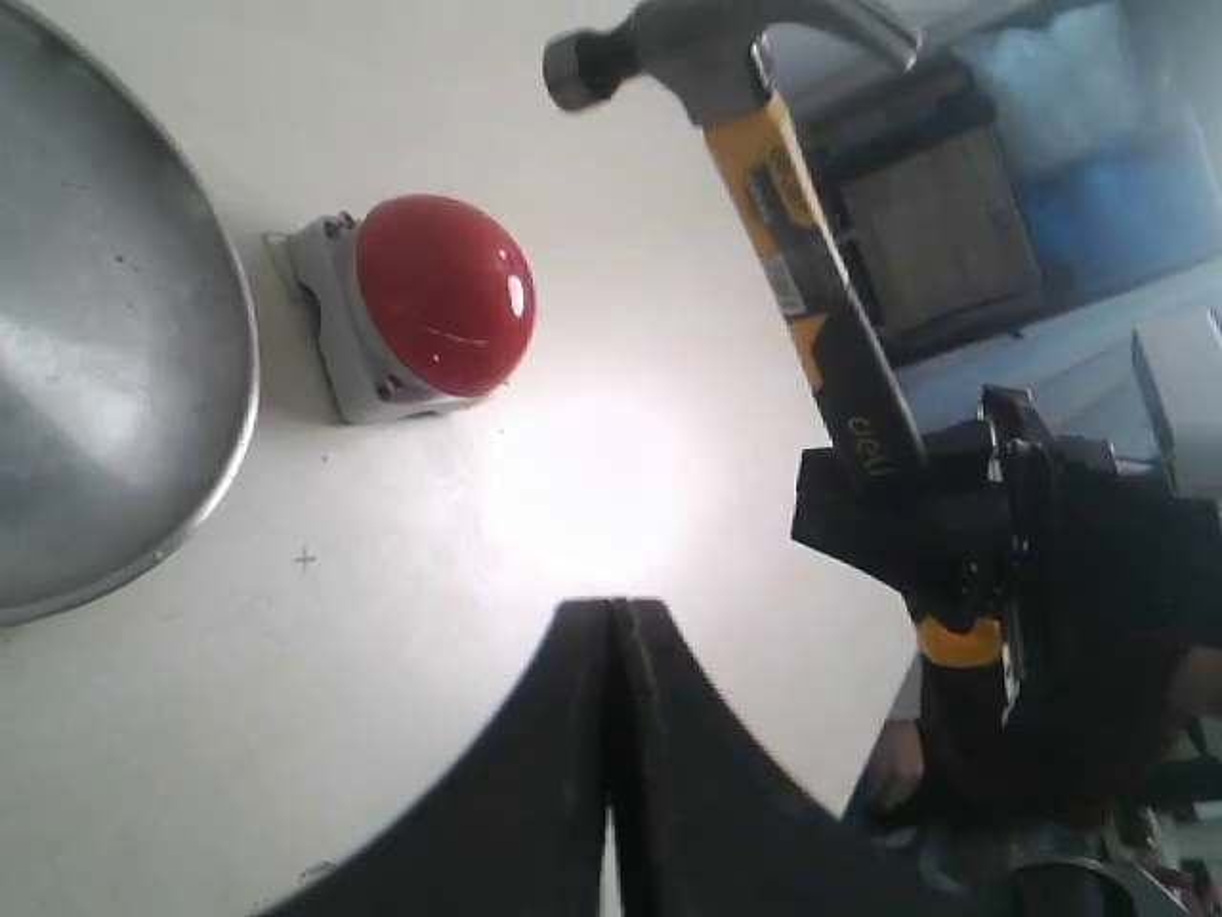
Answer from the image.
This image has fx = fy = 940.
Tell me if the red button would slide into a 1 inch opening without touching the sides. No
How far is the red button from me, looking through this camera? 14.7 inches
